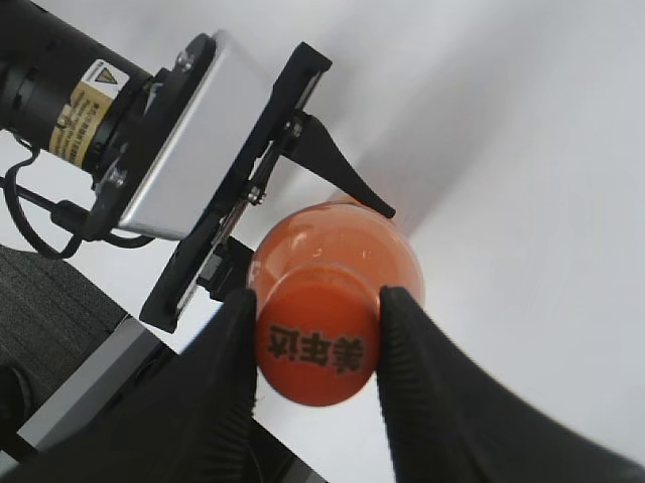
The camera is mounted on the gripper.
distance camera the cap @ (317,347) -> 10.7 centimetres
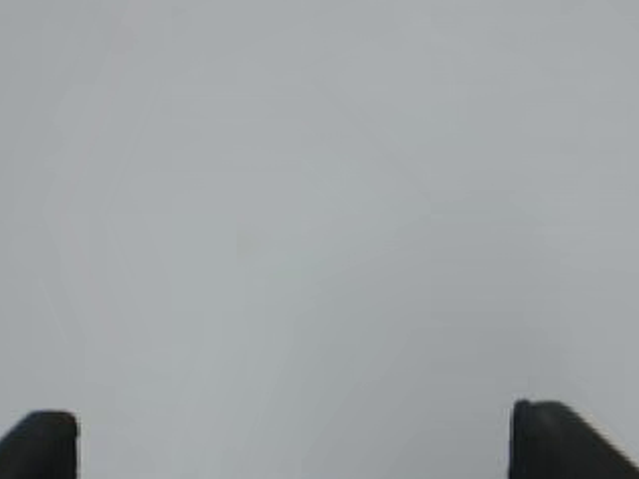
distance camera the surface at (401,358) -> 39.3 centimetres
